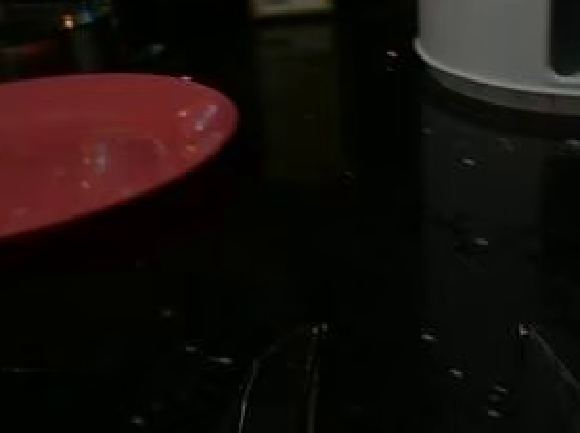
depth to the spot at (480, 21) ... 0.430 m
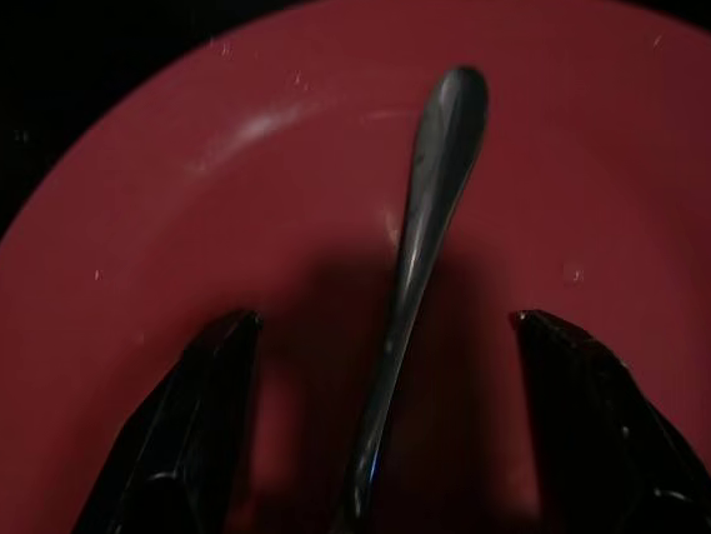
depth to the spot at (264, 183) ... 0.138 m
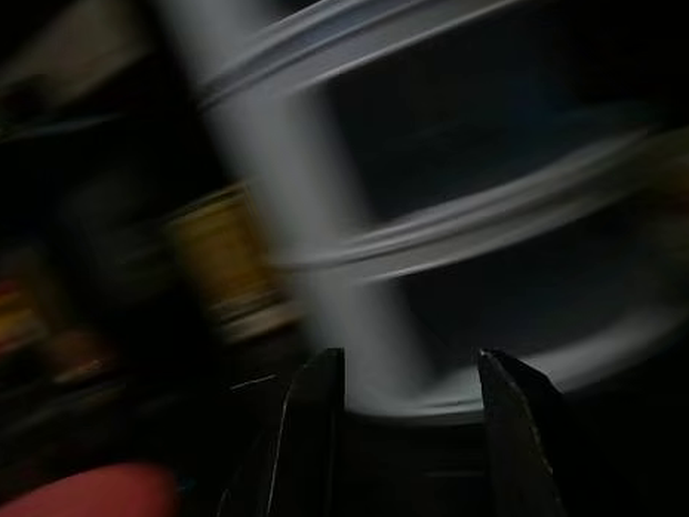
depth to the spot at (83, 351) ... 0.525 m
